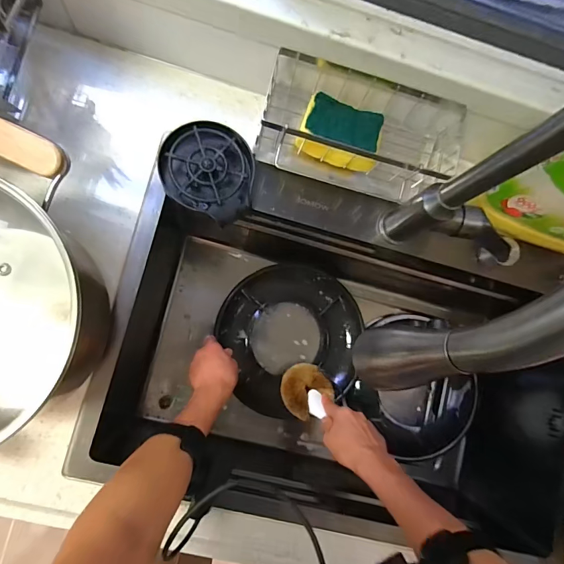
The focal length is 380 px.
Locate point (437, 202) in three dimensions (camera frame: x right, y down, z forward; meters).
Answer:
(0.168, -0.086, 0.426)

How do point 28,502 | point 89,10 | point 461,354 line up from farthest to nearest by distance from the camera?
point 89,10
point 28,502
point 461,354

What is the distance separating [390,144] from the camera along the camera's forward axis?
1.772 ft

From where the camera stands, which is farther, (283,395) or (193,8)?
(283,395)

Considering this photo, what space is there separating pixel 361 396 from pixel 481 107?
47.2cm

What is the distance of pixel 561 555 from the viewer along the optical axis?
0.52m

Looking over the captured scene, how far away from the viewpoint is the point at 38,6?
43.0cm

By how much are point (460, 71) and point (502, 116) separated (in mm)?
72

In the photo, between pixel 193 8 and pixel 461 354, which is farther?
pixel 193 8

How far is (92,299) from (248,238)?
0.34 meters

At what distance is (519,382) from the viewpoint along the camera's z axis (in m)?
0.85

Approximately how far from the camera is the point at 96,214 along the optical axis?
1.536 ft

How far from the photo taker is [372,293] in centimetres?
74.2

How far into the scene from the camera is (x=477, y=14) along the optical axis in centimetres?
43.8

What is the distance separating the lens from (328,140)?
0.46 m

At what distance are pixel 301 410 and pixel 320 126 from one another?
43.1cm

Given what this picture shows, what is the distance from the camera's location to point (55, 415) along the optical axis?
1.436 ft

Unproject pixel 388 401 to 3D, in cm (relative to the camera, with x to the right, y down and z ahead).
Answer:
(21.5, 25.0, 78.0)

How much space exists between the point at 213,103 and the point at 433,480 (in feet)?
2.50

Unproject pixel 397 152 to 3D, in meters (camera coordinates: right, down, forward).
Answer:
(0.157, -0.179, 0.542)

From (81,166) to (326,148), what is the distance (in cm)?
31.0

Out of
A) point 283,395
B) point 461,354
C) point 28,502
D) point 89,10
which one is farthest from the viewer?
point 283,395

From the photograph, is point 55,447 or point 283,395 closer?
point 55,447
